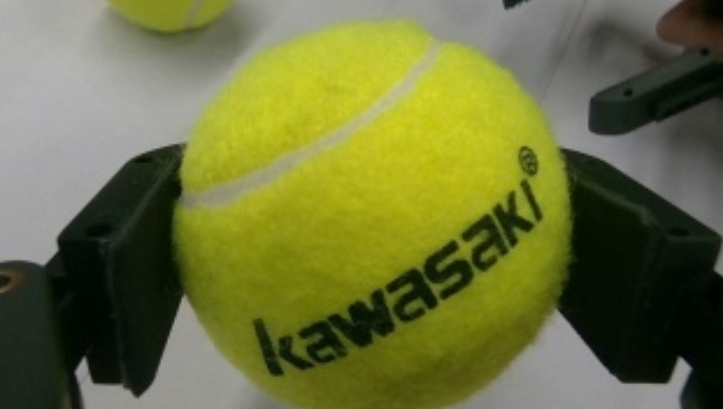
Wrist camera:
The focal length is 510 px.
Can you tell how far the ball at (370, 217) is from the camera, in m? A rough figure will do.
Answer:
0.05m.
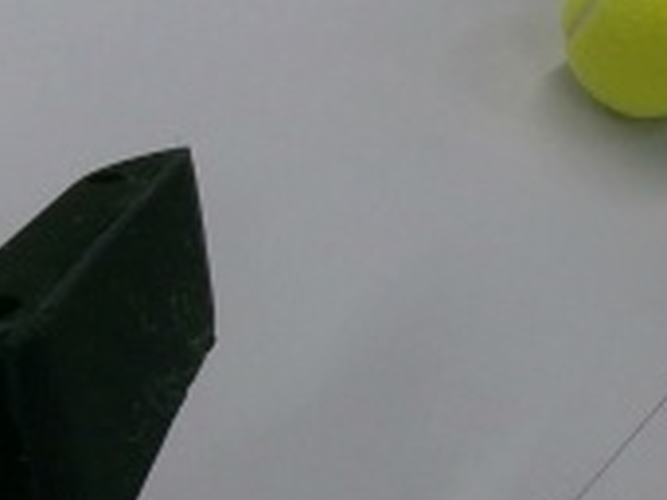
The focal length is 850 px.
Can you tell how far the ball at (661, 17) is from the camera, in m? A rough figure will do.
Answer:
0.25m.
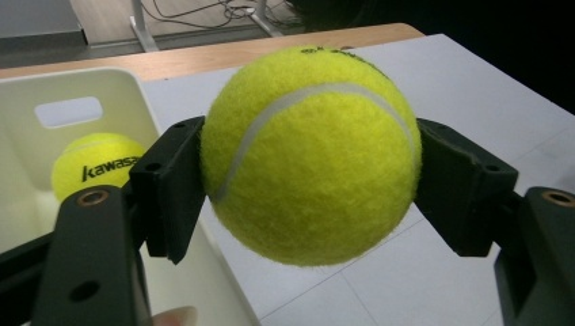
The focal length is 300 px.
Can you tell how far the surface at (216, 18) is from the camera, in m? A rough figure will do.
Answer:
2.06m.
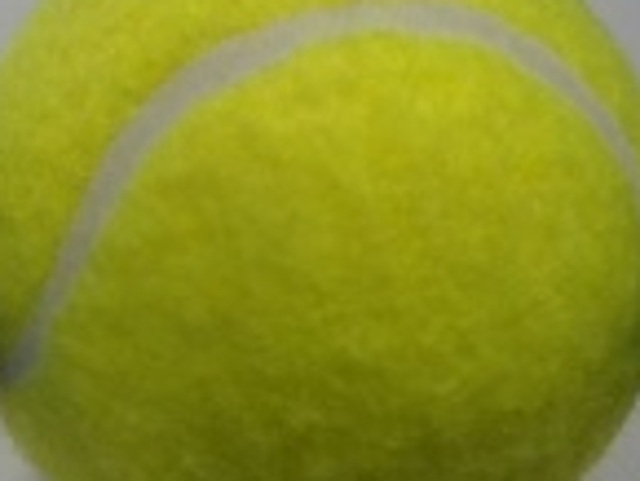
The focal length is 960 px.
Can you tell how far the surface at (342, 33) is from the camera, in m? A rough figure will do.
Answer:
0.06m.
